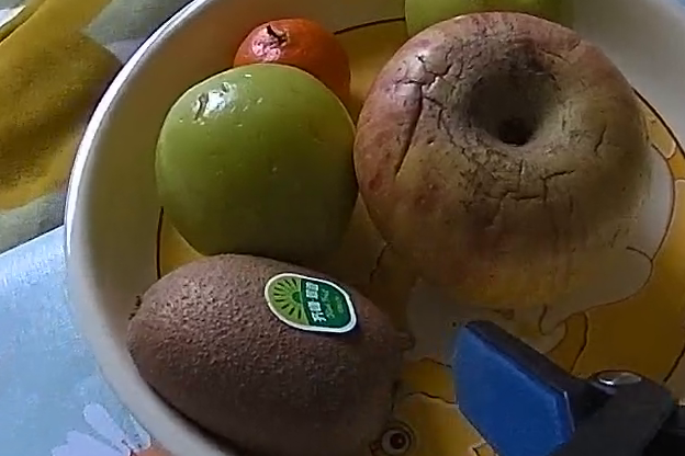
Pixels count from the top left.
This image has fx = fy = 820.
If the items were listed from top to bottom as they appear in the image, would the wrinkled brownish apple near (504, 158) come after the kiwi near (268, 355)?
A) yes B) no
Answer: B) no
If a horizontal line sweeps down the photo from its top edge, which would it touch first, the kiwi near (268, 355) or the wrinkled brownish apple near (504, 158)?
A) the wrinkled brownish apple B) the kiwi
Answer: A) the wrinkled brownish apple
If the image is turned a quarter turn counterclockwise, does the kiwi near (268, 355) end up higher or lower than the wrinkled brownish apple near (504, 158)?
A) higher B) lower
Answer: B) lower
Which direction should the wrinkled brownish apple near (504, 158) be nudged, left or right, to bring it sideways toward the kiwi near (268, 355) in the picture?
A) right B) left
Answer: B) left
